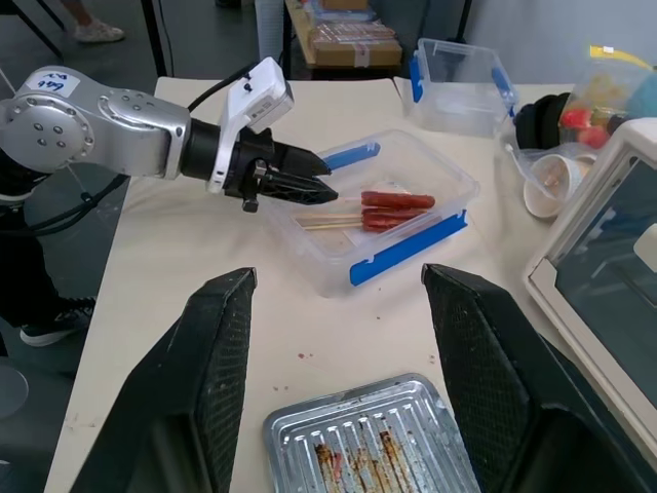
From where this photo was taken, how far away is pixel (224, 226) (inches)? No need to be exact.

Roughly 17 in

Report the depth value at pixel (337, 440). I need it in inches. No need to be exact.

Roughly 11 in

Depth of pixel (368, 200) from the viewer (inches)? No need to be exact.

Roughly 17 in

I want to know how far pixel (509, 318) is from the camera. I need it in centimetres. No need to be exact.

Roughly 7 cm

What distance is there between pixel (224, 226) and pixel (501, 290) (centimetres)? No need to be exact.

Roughly 38 cm

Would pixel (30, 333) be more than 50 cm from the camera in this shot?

Yes

